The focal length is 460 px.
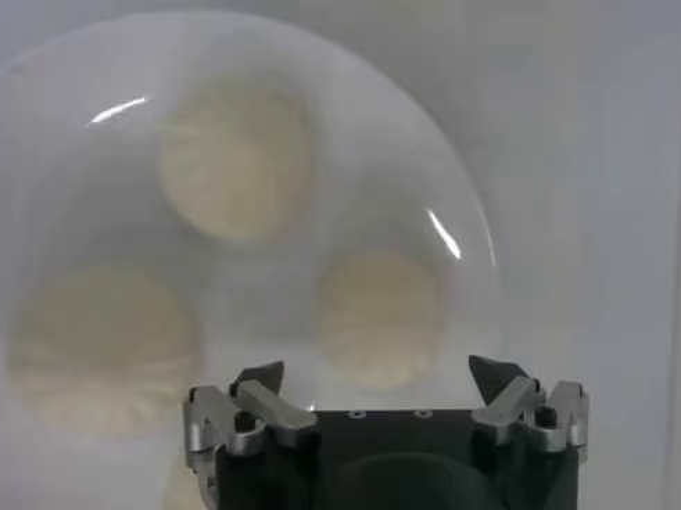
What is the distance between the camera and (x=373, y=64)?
286mm

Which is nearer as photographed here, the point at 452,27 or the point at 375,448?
the point at 375,448

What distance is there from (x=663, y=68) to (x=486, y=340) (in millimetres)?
282

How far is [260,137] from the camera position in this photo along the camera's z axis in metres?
0.256

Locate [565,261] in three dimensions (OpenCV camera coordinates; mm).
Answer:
(169, 5, 336)

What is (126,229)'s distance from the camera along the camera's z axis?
9.43 inches

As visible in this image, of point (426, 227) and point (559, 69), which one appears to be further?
point (559, 69)

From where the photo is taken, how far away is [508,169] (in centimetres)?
31.9

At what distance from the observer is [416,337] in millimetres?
287

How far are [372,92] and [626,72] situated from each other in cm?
23.6

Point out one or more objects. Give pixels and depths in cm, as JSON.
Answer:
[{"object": "baozi", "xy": [382, 318], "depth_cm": 28.3}]

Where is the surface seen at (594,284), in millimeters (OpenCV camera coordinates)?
(198, 23, 347)

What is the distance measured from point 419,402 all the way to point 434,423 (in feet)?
0.464

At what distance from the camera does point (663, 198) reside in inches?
14.53

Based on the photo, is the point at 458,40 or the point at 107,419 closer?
the point at 107,419

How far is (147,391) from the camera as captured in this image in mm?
242

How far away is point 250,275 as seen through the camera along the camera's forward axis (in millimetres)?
259
